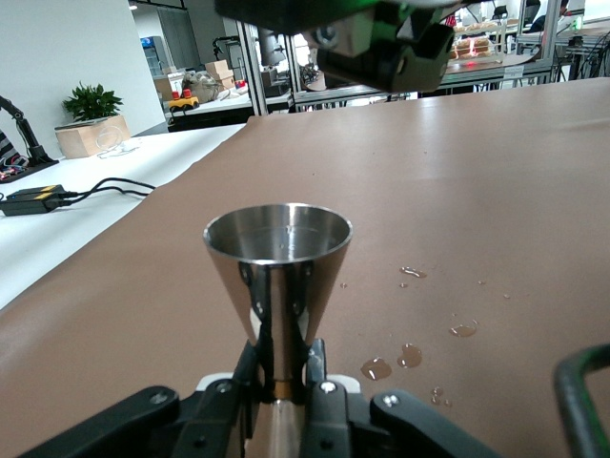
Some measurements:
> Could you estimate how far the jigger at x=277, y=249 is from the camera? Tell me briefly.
Around 13.7 centimeters.
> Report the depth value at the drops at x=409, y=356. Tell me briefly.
The drops at x=409, y=356 sits about 27.9 centimeters away.
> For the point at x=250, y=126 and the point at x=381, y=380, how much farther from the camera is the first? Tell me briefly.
97.3 centimeters.
